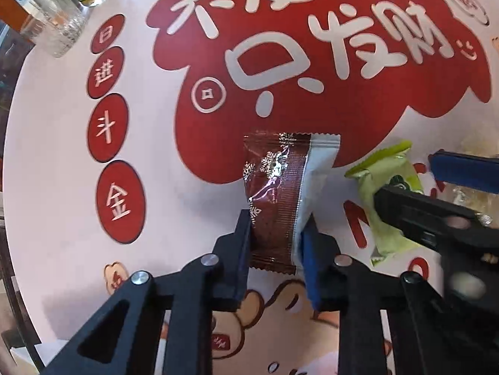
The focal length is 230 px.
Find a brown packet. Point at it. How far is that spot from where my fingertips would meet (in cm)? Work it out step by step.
Where the fingertips would meet: at (271, 219), depth: about 13.1 cm
Brown packet: at (287, 167), depth: about 10.8 cm
Ahead = object depth - fingertip depth = 10.8 - 13.1 = -2.3 cm
Right of the fingertips: about 0.7 cm
Down from the fingertips: about -3.1 cm
Total distance = sqrt(ahead^2 + right^2 + down^2) = sqrt((-2.3)^2 + 0.7^2 + (-3.1)^2) = 3.9 cm
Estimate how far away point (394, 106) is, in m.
0.14
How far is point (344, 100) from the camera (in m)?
0.15
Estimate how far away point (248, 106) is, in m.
0.15
